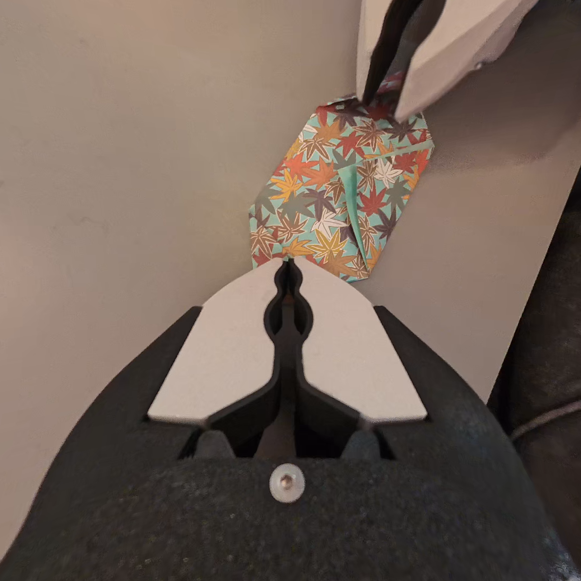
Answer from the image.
* **deeper of the point at (160,159) and the point at (487,392):** the point at (160,159)
* **sensor-to-point at (0,502) distance:** 13.5cm
* **camera-to-point at (29,274) distance:** 15.1cm
* **depth reading for the point at (217,310):** 9.4cm
* **the point at (0,502) / the point at (29,274) distance:** 10.6cm
* **measured distance the point at (217,310) to the point at (487,358):** 12.6cm
